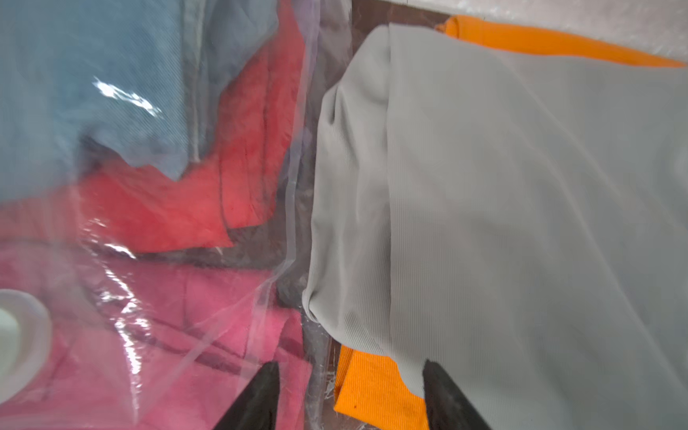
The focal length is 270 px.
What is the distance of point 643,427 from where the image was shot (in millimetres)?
135

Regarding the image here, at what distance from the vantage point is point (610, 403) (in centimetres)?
13.4

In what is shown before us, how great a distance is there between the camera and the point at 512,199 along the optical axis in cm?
14.7

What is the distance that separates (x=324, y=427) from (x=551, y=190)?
0.207 meters

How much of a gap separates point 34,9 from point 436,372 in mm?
250

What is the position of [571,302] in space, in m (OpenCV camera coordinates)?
(0.123, 0.044, 0.140)

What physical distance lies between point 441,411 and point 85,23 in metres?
0.221

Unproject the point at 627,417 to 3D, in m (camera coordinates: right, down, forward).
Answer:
(0.148, 0.098, 0.134)

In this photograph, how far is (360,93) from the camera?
0.196m

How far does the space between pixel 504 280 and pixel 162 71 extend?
8.04 inches

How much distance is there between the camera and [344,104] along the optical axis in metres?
0.203

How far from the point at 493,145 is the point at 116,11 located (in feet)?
0.689

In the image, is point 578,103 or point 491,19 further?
point 491,19

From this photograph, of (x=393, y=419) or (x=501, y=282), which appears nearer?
(x=501, y=282)

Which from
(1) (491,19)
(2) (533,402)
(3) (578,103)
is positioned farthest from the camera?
(1) (491,19)

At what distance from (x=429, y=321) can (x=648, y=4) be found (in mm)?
374

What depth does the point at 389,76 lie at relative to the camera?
181 millimetres

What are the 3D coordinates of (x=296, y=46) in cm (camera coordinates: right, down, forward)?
(-3.9, -12.8, 22.0)

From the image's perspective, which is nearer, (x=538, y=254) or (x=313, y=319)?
(x=538, y=254)

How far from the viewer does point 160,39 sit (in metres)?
0.138

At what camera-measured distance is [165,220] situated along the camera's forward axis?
0.184 meters

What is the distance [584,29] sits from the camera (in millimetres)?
288

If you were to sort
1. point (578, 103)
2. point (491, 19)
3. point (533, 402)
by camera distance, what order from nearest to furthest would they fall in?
1. point (533, 402)
2. point (578, 103)
3. point (491, 19)
